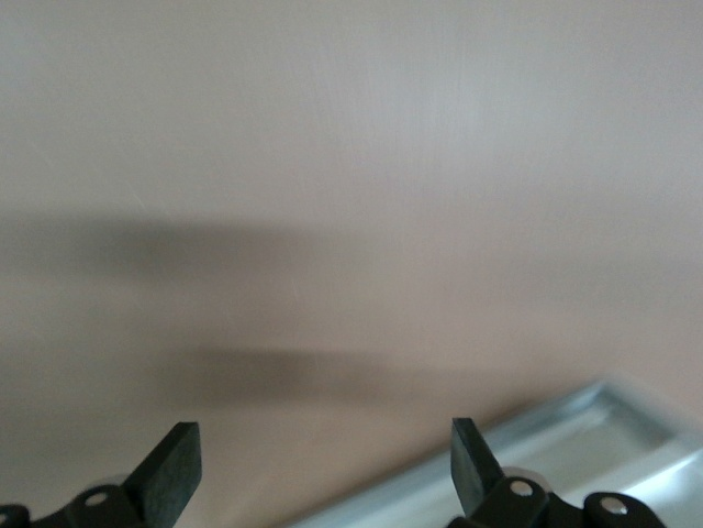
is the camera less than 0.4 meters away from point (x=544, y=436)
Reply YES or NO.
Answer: YES
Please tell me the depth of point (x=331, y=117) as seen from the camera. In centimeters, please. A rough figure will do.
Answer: around 23 centimeters
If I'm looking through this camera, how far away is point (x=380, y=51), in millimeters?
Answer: around 221 millimeters
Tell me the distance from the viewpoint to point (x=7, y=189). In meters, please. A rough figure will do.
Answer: around 0.21 meters
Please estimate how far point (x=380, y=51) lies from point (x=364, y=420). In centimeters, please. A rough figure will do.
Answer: around 22 centimeters
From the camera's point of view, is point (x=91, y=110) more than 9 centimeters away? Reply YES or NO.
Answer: YES
